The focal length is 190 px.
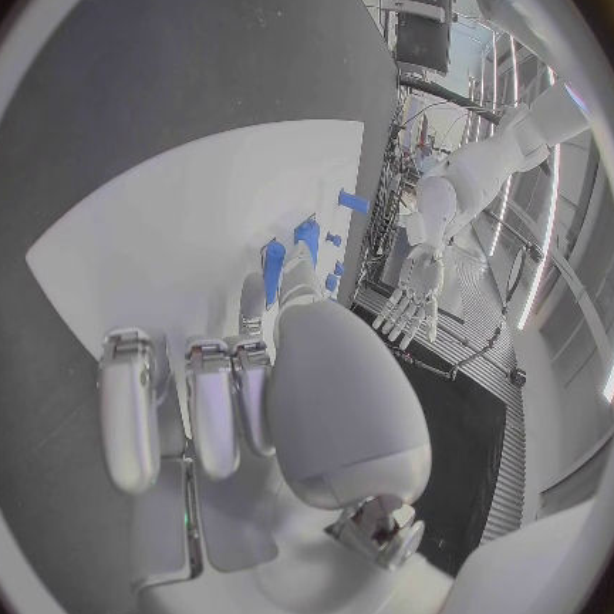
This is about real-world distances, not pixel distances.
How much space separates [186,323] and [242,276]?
2.05 inches

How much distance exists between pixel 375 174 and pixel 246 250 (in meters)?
0.495

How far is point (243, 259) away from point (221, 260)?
0.022m

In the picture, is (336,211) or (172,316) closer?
(172,316)

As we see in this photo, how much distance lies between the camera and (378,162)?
0.469 meters

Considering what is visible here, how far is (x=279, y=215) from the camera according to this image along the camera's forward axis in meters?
0.158

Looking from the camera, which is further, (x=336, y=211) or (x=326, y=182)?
(x=336, y=211)

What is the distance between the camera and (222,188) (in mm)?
100

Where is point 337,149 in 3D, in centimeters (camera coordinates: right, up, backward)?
(4.1, 15.9, -21.2)

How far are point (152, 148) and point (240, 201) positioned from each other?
6.4cm

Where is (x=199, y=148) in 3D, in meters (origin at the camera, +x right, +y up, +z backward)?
(-0.055, 0.068, -0.078)

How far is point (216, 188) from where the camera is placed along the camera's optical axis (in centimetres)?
9.7

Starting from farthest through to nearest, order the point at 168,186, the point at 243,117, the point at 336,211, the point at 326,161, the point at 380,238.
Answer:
1. the point at 380,238
2. the point at 336,211
3. the point at 326,161
4. the point at 243,117
5. the point at 168,186

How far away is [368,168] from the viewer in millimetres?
383

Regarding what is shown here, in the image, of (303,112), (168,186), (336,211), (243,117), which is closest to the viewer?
(168,186)

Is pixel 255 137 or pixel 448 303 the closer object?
pixel 255 137

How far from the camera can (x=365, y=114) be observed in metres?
0.265

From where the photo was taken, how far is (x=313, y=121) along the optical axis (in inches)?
5.97

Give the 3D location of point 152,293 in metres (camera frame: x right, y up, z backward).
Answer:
(-0.082, 0.006, -0.081)

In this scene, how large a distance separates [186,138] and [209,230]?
0.149 ft

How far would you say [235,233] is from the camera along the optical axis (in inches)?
4.82

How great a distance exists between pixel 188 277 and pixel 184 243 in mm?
18

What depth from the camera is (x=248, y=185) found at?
0.383 feet
